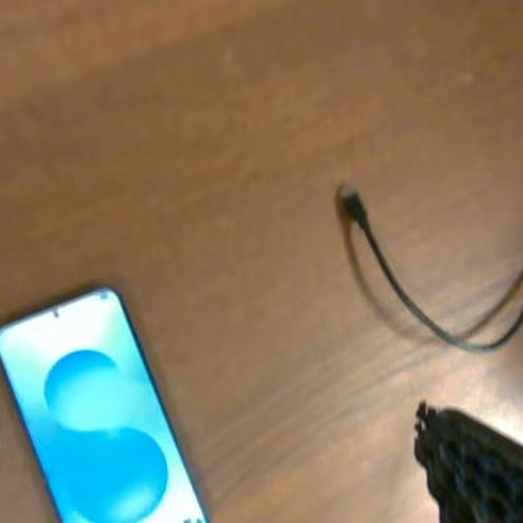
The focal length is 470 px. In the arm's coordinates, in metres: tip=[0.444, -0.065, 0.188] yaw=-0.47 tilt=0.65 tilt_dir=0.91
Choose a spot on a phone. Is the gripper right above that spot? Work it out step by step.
Phone: at (70, 350)
Going straight down, the gripper lands at: (164, 373)
Offset right in the image ≈ -0.055 m
Offset up in the image ≈ 0.014 m
Image right, in the arm's axes = (cos(yaw), sin(yaw)) = (cos(-0.47), sin(-0.47)) = (0.892, -0.453)
Image up, in the arm's axes = (-sin(yaw), cos(yaw)) = (0.453, 0.892)
Move = offset right × image right + offset up × image up = -0.055 × (0.892, -0.453) + 0.014 × (0.453, 0.892) = (-0.043, 0.037) m
Target = tip + move = (0.444, -0.065) + (-0.043, 0.037) = (0.401, -0.028) m
Length of the move = √((-0.043)² + 0.037²) = 0.057 m
Lined up (within 0.02 m)? 0.057 ≥ 0.02, so no
